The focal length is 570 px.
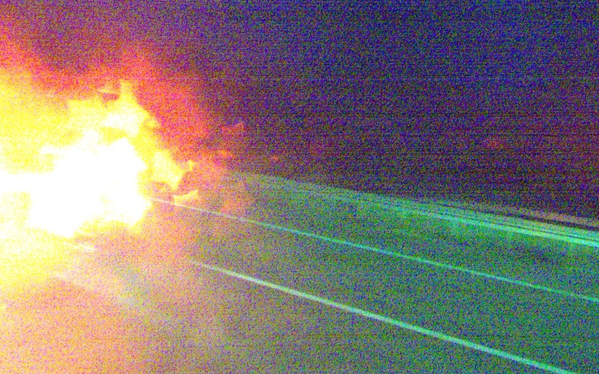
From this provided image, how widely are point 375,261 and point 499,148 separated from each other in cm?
1797

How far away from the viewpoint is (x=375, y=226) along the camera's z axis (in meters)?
14.0

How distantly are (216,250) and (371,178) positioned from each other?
40.1ft

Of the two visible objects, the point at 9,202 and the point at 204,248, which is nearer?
the point at 9,202

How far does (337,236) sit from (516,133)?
17.2 m

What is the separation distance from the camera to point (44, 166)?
3925mm

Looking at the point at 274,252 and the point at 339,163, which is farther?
the point at 339,163

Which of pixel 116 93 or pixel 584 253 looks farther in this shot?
pixel 584 253

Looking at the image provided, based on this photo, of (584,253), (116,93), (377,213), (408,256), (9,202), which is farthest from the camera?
(377,213)

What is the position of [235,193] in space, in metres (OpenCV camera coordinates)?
(-1.88, 0.19, 17.30)

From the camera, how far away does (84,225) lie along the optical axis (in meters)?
4.05

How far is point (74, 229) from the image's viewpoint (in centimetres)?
398

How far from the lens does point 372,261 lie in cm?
891

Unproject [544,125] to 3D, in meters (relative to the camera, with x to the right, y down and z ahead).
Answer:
(10.67, -2.57, 23.61)

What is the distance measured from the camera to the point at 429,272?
849 centimetres

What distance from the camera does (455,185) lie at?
18.6m

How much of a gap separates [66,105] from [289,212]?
11187mm

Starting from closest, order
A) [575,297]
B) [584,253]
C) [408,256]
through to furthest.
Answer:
1. [575,297]
2. [408,256]
3. [584,253]

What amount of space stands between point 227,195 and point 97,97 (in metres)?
13.0

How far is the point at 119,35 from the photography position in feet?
13.4

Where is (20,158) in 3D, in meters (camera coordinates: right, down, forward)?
(-1.67, -0.17, 3.63)

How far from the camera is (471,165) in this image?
2549cm

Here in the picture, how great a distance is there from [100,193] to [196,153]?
21278 mm
